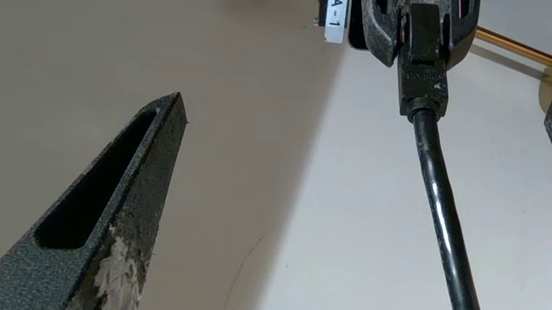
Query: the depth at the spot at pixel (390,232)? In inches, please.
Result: Approx. 19.9 inches
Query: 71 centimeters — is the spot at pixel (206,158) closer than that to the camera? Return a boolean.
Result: True
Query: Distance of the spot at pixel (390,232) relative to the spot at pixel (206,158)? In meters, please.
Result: Approx. 0.214 meters
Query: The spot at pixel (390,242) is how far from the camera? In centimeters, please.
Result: Approx. 50.2 centimeters
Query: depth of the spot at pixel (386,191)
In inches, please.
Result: Approx. 20.8 inches
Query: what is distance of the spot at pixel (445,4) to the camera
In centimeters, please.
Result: Approx. 13.6 centimeters
